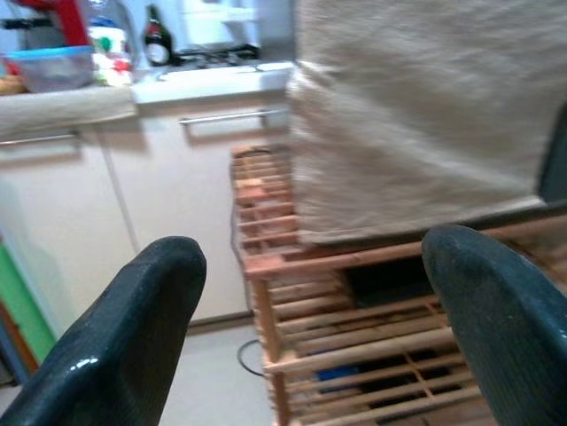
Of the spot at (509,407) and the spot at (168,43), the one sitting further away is the spot at (168,43).
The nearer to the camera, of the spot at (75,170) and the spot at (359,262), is the spot at (359,262).
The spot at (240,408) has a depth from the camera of 878 mm.
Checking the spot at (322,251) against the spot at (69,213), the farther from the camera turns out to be the spot at (69,213).
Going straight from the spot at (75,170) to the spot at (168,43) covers 401 mm.
